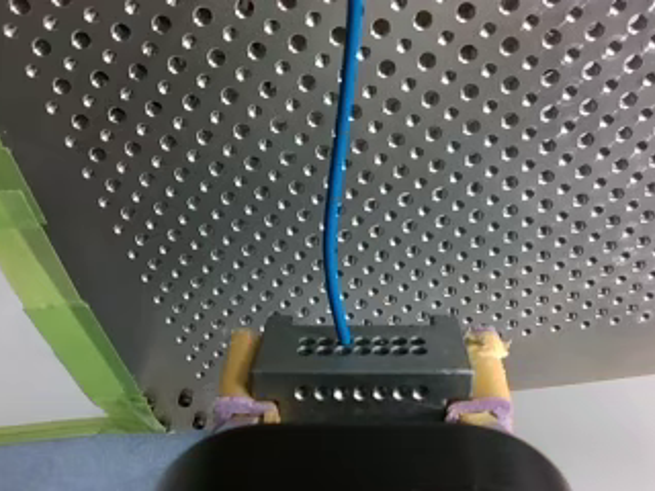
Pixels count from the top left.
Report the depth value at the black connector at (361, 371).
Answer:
Around 4.3 in
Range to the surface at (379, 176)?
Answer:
Around 13.6 in
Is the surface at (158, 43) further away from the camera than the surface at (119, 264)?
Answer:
No
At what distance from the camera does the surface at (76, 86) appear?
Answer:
Around 12.4 in
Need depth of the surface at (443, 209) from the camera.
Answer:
Around 14.2 in
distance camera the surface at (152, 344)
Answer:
Around 17.2 in
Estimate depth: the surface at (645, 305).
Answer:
Around 16.1 in
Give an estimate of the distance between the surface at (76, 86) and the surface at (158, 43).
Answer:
Around 1.9 in
